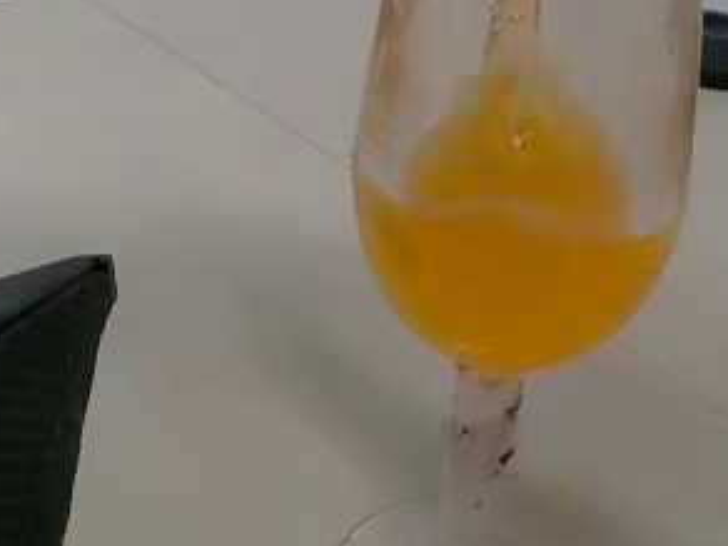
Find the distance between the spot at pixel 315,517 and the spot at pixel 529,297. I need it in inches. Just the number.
5.1
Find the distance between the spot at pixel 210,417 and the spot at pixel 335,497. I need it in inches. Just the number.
2.0
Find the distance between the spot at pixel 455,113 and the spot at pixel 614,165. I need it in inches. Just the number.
1.2
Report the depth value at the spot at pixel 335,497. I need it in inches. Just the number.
11.6
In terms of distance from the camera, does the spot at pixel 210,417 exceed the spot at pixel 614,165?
yes
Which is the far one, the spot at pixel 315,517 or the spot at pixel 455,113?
spot at pixel 315,517
